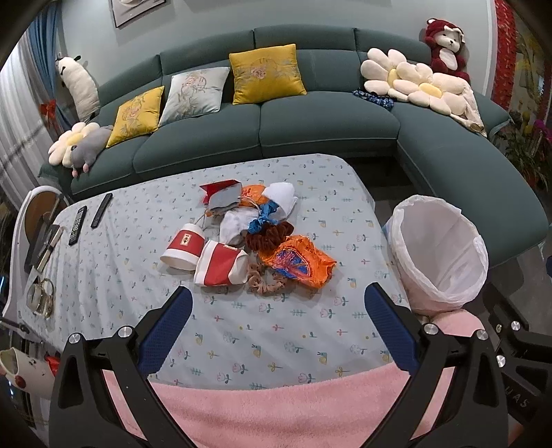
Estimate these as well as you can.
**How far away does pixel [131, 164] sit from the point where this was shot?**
around 935 millimetres

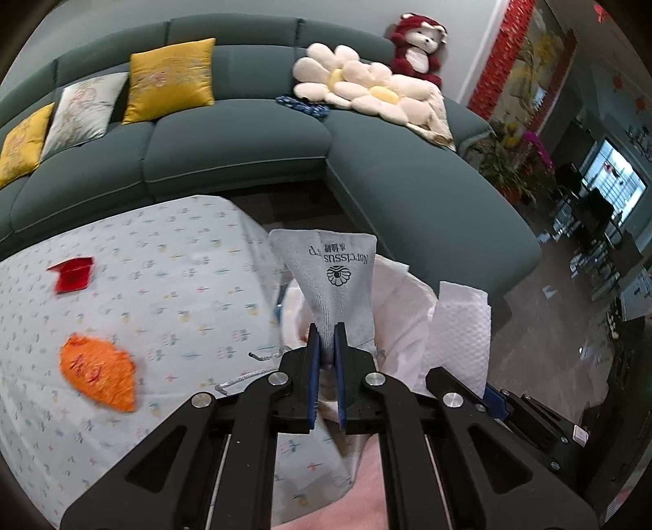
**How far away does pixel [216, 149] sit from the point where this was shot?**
around 712 millimetres

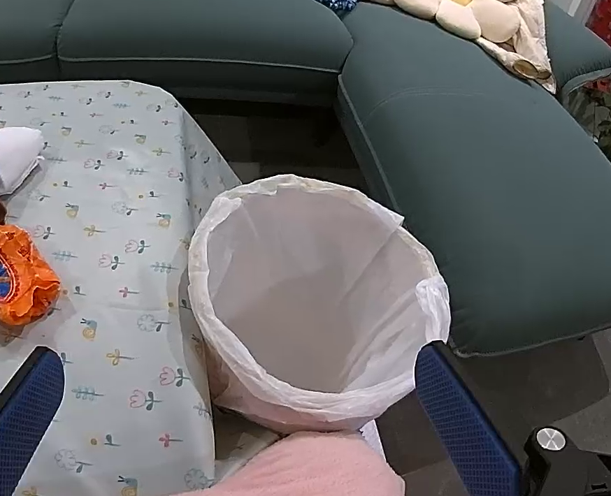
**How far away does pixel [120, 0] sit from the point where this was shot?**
around 842 millimetres

